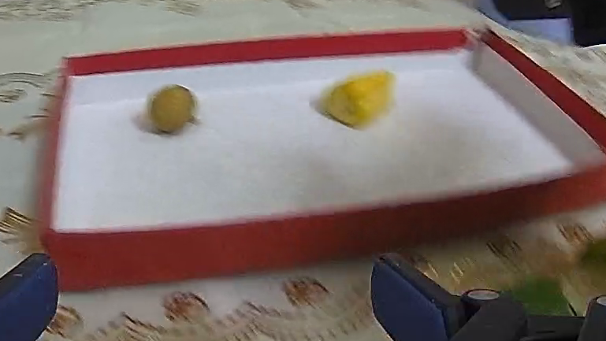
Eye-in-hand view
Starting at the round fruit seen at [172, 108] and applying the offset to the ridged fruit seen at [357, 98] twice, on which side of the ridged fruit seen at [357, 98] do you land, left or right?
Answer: right
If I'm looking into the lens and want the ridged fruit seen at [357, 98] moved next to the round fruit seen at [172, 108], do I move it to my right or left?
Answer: right
